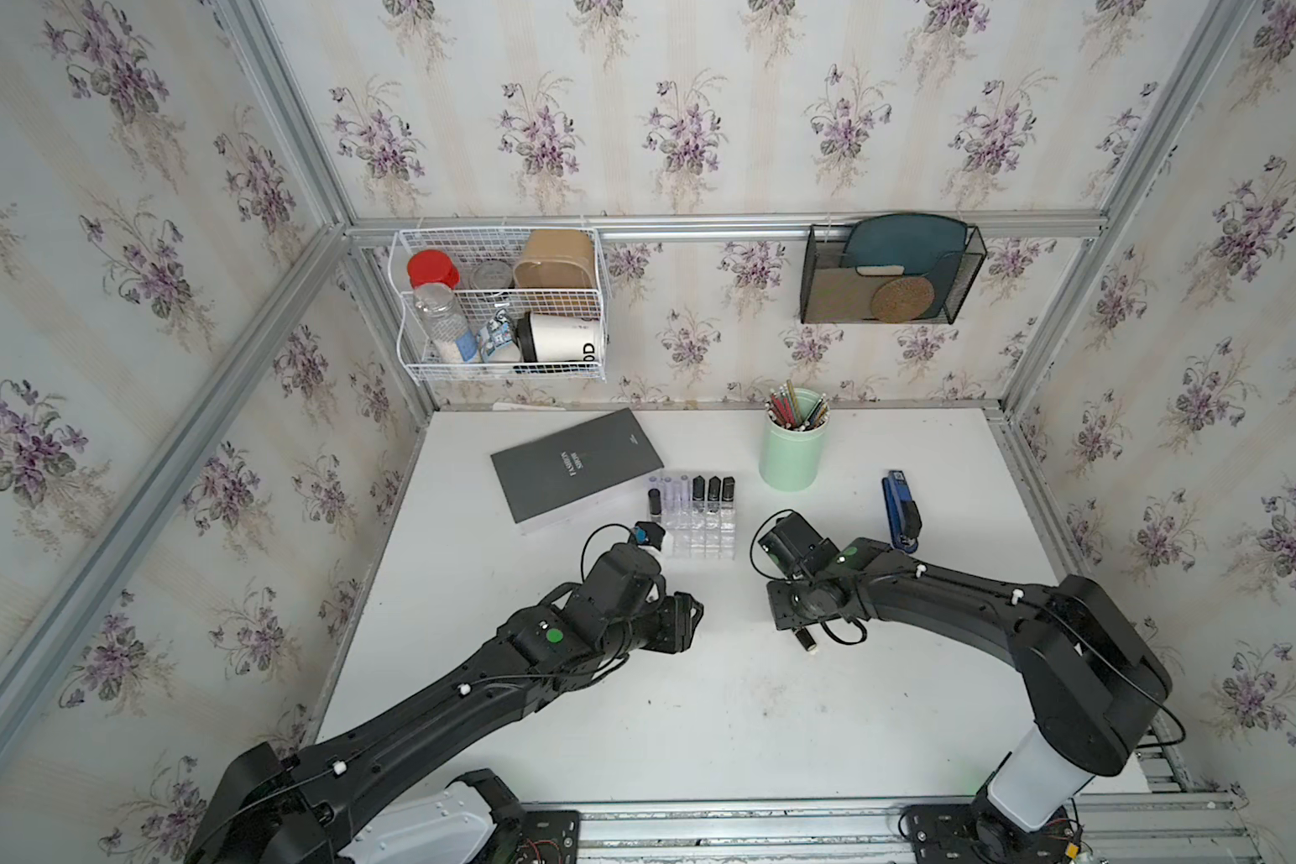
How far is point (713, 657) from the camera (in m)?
0.907
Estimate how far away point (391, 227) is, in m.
0.948
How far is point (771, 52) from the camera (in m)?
0.818
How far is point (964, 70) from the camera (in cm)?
83.1
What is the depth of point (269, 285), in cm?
82.5
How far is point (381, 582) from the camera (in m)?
0.986
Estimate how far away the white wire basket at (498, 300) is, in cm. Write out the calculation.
True size ≈ 22.5 cm
Endpoints: (496, 227), (499, 374)
Size in pixels = √((499 - 496)² + (374 - 227)²) = 147 px
Focal length ≈ 610 px
Depth = focal length · true size / size in pixels = 610 · 22.5 / 147 = 93.4 cm
